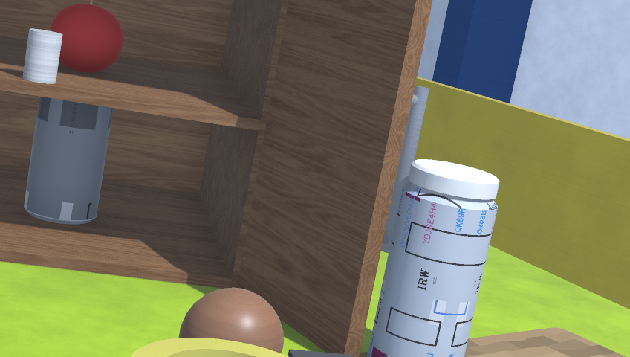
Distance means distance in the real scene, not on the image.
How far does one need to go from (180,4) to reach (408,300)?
1.721 ft

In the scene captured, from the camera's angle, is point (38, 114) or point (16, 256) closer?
point (16, 256)

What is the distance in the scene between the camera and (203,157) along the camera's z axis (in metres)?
1.19

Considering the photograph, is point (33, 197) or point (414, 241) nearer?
point (414, 241)

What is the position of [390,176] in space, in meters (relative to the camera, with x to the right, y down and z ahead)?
(0.053, -0.001, 0.757)

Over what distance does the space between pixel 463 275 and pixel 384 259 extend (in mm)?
363

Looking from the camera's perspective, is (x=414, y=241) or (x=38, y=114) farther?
(x=38, y=114)

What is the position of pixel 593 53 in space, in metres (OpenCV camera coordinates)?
(0.840, -0.378, 3.274)

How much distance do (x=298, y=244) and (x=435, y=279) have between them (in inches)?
5.16

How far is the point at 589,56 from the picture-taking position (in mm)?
3281

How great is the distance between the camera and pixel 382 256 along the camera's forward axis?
1.12 meters

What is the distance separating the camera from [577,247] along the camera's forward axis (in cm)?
121.4

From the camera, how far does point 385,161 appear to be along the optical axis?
0.75 m

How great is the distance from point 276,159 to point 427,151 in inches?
23.51

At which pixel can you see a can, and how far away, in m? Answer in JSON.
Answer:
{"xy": [67, 161], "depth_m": 0.960}

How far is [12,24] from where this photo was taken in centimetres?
112.4

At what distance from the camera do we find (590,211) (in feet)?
3.94

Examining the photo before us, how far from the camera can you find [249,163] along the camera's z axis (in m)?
0.90
